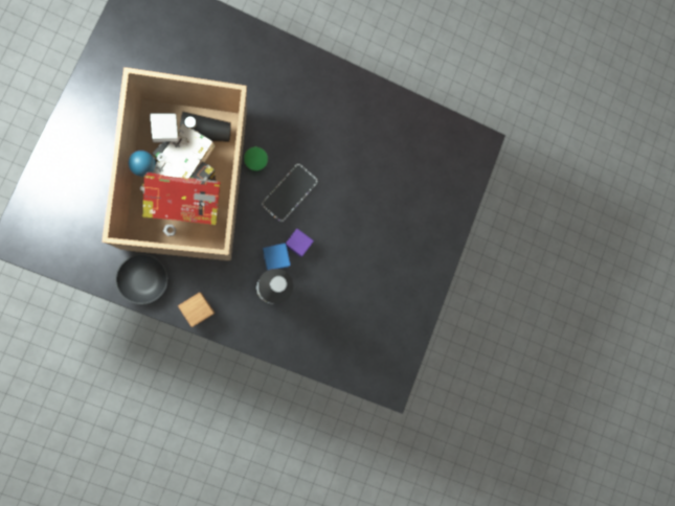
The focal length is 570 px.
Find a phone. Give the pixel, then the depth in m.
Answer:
[289,192], 1.438 m

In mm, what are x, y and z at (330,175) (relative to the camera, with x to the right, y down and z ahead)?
(-19, -200, 1467)

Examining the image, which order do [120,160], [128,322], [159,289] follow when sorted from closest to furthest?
[120,160] < [159,289] < [128,322]

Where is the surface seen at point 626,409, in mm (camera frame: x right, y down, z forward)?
(1155, 627, 2237)

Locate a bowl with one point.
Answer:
[141,278]

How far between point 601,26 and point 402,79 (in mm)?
910

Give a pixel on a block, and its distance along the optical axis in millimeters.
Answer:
(298, 243), 1399 millimeters

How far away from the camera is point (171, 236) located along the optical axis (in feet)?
4.56

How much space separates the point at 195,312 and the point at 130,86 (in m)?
0.53

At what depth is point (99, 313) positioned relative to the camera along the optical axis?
196.8 centimetres

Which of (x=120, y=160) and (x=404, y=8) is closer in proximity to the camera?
(x=120, y=160)

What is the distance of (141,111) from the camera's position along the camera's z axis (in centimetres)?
140.6

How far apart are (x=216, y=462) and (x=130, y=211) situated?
1029mm

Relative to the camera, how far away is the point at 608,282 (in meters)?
2.27

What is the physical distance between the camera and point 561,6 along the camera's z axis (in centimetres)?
235.3

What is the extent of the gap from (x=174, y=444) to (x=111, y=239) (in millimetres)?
1030

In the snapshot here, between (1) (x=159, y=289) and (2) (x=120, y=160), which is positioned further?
(1) (x=159, y=289)

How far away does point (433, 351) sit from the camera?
213.6 centimetres

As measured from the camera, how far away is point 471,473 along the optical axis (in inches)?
83.32

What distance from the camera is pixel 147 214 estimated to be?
1.27 m
